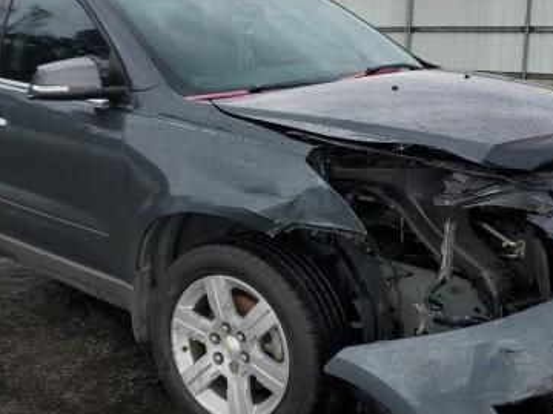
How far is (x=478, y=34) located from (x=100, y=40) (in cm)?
1648

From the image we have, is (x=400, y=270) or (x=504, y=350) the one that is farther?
(x=400, y=270)

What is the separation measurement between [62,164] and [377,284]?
5.19ft

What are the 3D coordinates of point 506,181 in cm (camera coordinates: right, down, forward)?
(70, -8, 249)

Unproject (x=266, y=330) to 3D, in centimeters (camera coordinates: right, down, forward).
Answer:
(-4, 43, 284)

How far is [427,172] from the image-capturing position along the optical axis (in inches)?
105

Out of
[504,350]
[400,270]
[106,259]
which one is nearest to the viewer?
[504,350]

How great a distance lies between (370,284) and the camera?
9.16 ft

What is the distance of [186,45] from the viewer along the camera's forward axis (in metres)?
3.46

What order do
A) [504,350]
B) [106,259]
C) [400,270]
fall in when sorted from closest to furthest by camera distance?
[504,350] → [400,270] → [106,259]

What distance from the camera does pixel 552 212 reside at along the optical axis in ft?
8.20

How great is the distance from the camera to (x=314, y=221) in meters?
2.64

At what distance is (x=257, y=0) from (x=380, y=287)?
187cm

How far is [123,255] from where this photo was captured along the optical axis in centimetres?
337

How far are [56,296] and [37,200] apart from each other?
1201 millimetres

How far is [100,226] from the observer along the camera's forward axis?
136 inches

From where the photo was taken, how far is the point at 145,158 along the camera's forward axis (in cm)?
318

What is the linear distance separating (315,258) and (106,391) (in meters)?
1.31

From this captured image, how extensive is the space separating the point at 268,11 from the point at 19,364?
210 cm

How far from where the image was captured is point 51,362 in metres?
3.88

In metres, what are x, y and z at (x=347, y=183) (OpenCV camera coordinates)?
(0.25, -0.08, 2.83)

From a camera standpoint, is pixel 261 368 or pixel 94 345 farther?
pixel 94 345

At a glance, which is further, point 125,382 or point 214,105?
point 125,382
